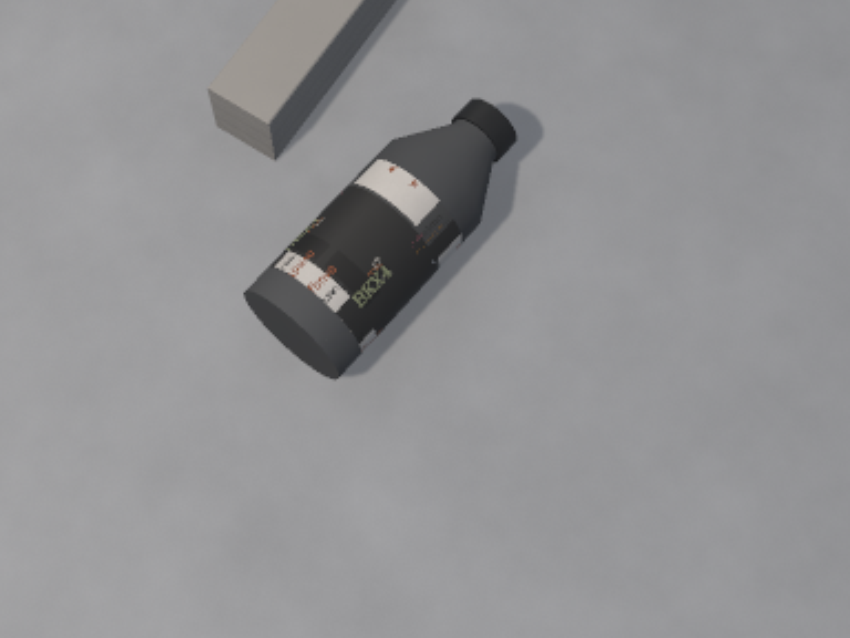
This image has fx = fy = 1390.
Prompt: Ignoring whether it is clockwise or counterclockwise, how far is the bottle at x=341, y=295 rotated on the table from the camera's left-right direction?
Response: around 50°

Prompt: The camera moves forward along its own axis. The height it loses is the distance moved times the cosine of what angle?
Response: around 19°

